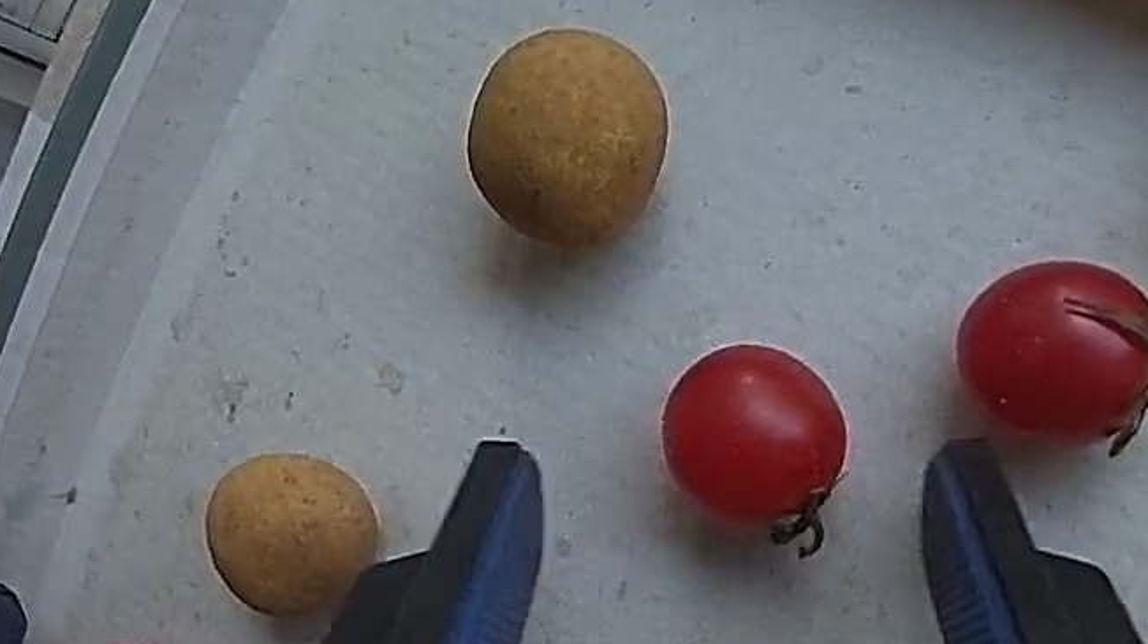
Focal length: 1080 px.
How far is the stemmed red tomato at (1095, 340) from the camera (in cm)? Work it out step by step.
Actual size ≈ 2.2 cm
Edges: (1013, 434), (1141, 289)
Apparent size = √((1141 − 1013)² + (434 − 289)²) = 193 px
Depth = focal length × actual size / apparent size = 1080 × 2.2 / 193 = 12.3 cm
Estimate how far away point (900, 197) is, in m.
0.141
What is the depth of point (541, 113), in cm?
13.2
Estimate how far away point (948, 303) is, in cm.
13.7
